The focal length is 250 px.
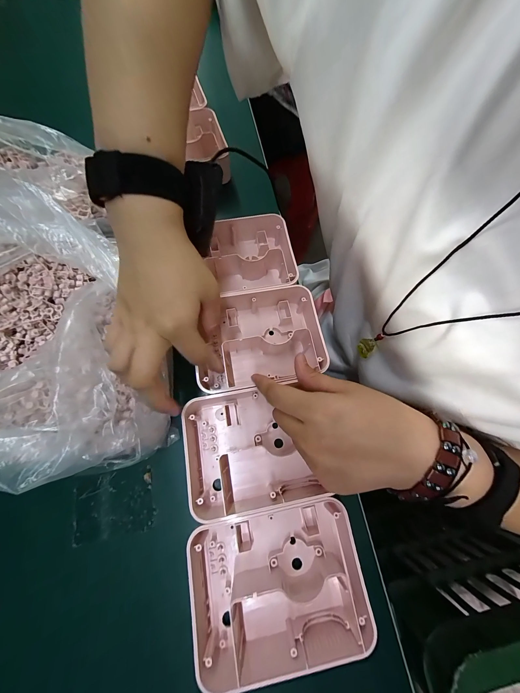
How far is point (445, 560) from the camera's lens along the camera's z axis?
269 millimetres

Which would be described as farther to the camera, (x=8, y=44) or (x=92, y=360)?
(x=8, y=44)

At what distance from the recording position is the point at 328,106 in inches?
7.23

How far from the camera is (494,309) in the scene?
15.0cm

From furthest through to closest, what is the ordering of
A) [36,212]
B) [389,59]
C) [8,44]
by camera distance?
[8,44]
[36,212]
[389,59]

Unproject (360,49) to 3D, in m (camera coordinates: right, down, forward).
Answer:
(0.060, -0.178, 0.150)

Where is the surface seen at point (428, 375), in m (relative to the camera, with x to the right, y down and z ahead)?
(0.129, 0.022, 0.192)

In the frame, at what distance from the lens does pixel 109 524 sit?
0.225 metres

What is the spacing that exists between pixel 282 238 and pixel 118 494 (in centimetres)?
32.0

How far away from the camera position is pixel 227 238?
307 mm

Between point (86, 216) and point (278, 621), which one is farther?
point (86, 216)

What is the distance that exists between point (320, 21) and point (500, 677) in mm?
406

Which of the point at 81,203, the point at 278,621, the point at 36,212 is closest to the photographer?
the point at 278,621

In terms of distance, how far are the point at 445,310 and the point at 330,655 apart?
253 mm

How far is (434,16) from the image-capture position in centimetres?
12.0

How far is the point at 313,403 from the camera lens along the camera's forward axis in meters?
0.174

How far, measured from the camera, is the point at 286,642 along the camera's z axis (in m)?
0.190

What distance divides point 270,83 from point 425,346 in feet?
0.850

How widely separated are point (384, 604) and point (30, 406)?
0.542 meters

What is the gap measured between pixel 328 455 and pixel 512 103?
20.2 cm

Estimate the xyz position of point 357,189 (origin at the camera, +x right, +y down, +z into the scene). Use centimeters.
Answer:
(8.0, -13.0, 20.7)

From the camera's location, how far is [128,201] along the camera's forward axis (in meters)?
0.158

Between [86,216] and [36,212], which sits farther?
[86,216]
